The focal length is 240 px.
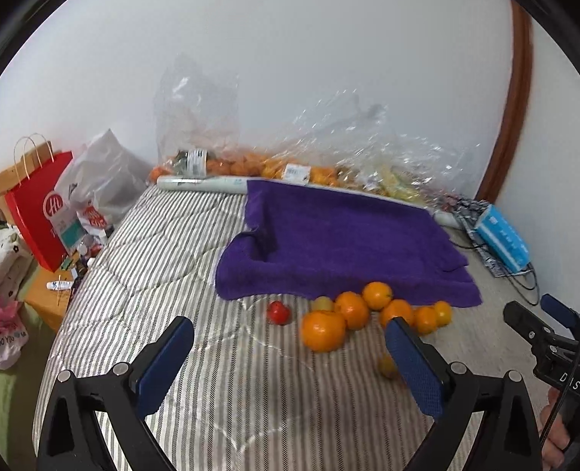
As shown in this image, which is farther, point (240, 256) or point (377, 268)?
point (377, 268)

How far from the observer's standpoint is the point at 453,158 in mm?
442

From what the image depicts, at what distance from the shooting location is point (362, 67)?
41.7cm

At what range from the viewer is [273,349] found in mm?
212

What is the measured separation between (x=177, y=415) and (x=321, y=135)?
1.715ft

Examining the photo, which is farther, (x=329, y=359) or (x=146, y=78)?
(x=146, y=78)

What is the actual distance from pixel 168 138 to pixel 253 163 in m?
0.197

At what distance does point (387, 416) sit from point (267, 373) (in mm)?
126

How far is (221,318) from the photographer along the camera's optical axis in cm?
23.4

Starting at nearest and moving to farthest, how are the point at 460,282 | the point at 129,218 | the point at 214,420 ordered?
the point at 214,420 < the point at 460,282 < the point at 129,218

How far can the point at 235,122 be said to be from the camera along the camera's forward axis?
431mm

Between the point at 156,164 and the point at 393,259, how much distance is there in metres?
0.607

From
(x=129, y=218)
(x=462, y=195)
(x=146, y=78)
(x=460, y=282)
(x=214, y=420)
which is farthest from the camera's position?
(x=462, y=195)

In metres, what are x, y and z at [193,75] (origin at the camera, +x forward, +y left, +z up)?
(0.268, 0.142, 0.243)

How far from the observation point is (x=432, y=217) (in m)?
0.406

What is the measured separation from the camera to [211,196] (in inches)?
16.79

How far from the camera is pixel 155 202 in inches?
15.42

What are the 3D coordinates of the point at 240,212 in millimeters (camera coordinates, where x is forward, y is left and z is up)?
(392, 83, 39)

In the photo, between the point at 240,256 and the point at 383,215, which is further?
the point at 383,215

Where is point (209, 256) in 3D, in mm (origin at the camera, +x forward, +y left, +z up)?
(305, 109, -28)

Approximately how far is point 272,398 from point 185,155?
0.402 m

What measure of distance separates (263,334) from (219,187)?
297 mm

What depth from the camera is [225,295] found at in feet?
0.824
